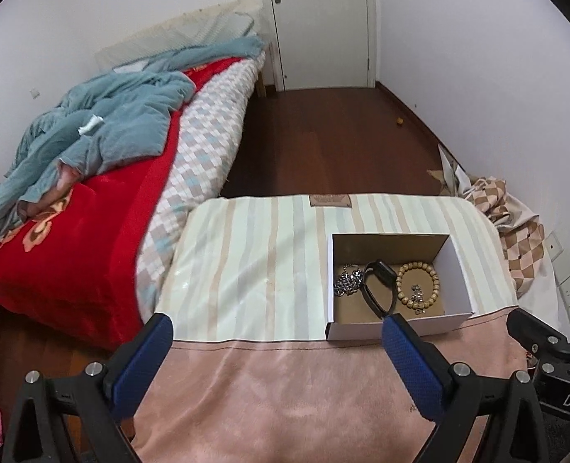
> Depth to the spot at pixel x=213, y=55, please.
Estimated at 131 cm.
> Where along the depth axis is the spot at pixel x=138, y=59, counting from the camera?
That's 155 cm.
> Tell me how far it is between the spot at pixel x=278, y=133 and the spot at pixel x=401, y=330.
Straight line: 156 cm.
